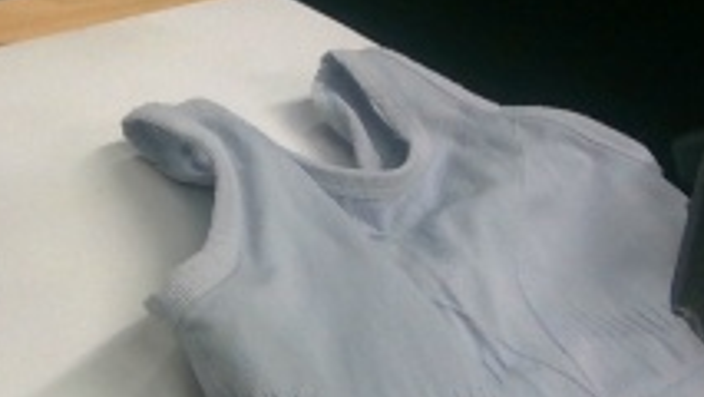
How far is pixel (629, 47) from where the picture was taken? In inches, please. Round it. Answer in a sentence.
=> In camera coordinates, pixel (629, 47) has a depth of 32 inches.
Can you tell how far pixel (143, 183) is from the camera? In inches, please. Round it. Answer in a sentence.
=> Pixel (143, 183) lies at roughly 14 inches from the camera.
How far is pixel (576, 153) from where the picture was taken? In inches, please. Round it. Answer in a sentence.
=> The estimated depth of pixel (576, 153) from the camera is 16 inches.
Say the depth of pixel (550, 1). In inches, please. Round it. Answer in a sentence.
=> The distance between the lens and pixel (550, 1) is 34 inches.
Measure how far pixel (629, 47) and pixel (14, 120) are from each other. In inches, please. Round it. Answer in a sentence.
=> The estimated distance from pixel (14, 120) to pixel (629, 47) is 26 inches.
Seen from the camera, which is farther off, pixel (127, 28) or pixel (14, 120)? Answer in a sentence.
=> Of pixel (127, 28) and pixel (14, 120), the more remote from the camera is pixel (127, 28).
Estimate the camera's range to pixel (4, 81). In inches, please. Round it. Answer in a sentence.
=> The range from the camera to pixel (4, 81) is 15 inches.
